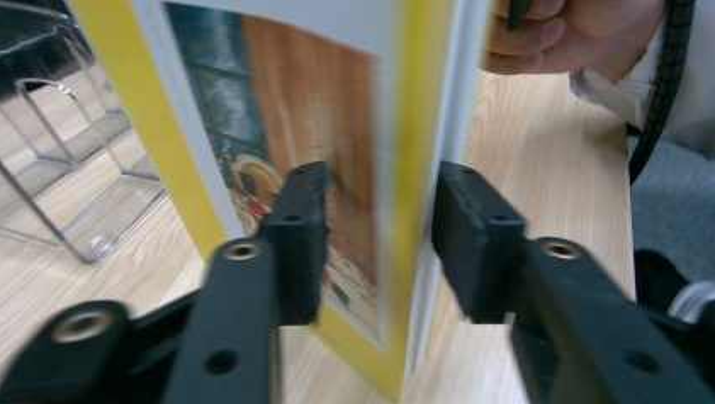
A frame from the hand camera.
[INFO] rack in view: Yes.
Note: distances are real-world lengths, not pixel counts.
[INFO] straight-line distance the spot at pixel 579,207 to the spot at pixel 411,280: 0.194 m.
